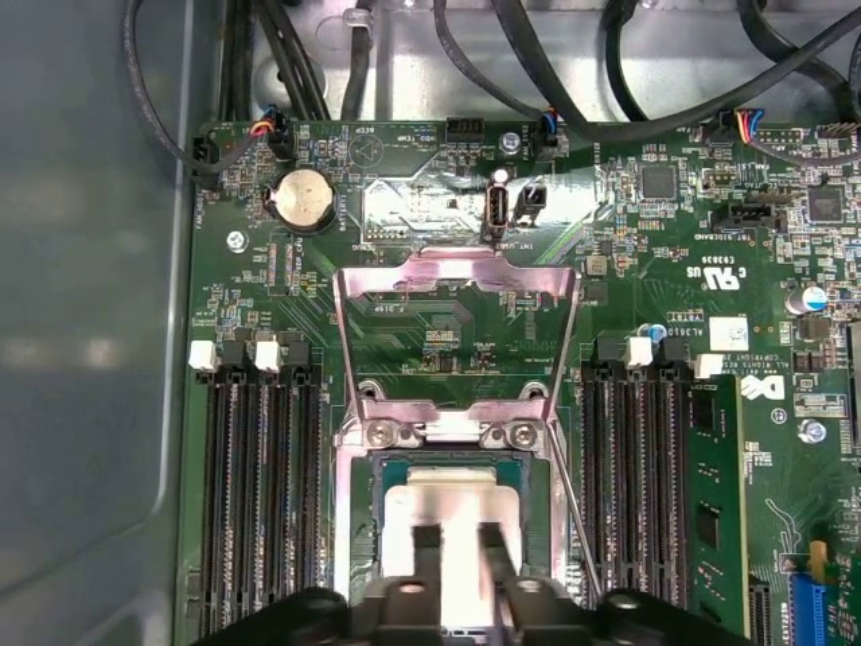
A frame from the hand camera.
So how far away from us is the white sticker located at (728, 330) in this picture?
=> 18.0cm
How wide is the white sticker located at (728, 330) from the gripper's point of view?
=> 1.3cm
